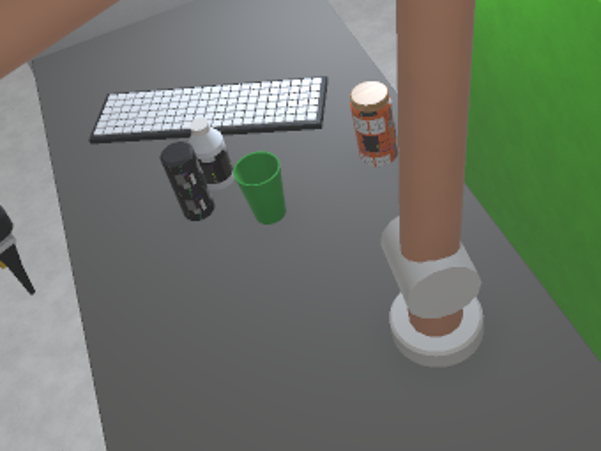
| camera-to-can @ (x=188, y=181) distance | 1.25 m. |
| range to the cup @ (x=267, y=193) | 1.23 m. |
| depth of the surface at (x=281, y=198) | 1.26 m. |
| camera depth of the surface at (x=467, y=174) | 2.08 m. |
